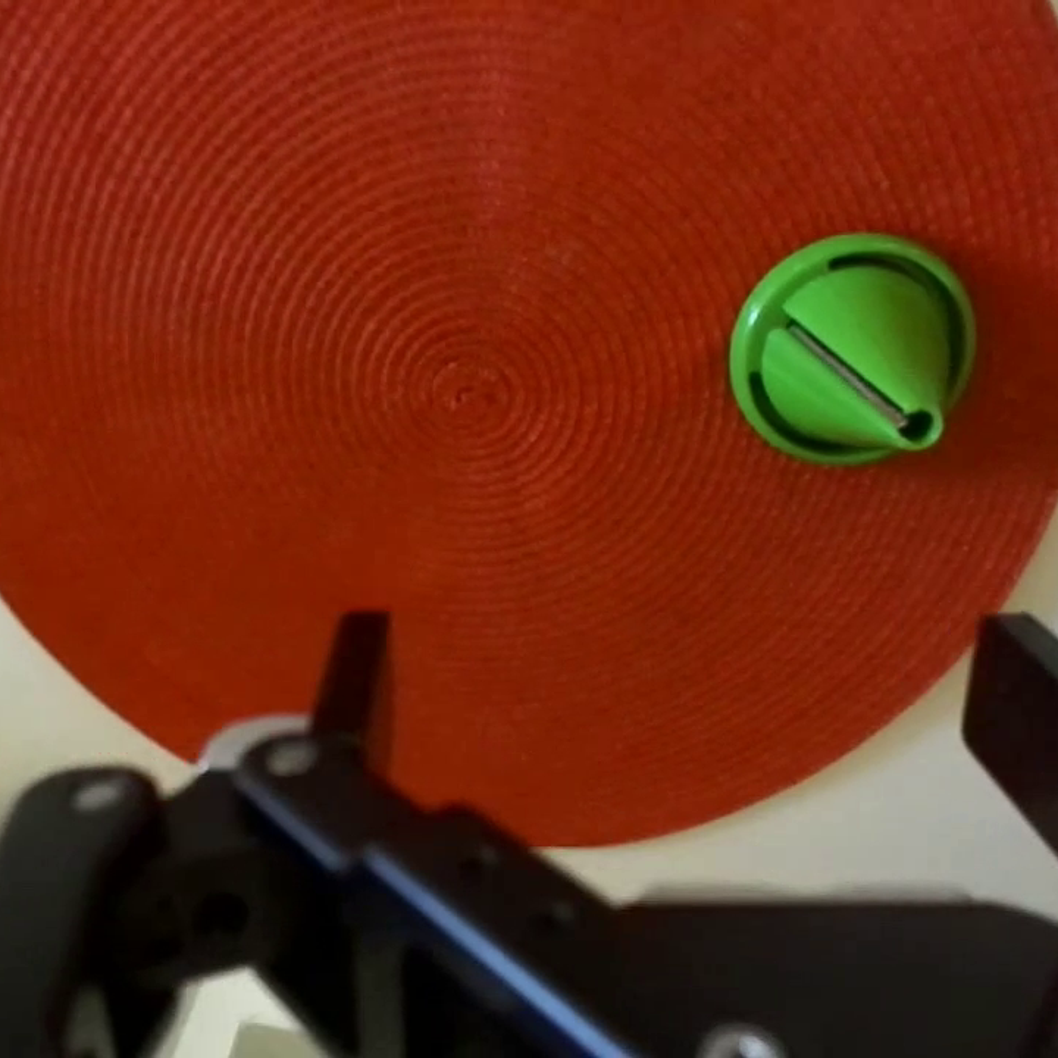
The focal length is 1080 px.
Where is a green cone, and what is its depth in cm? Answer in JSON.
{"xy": [851, 350], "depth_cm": 28.7}
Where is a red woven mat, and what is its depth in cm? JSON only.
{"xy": [422, 545], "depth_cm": 37.0}
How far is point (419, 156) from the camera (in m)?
0.315
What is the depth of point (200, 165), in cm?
31.9
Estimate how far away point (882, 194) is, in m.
0.312
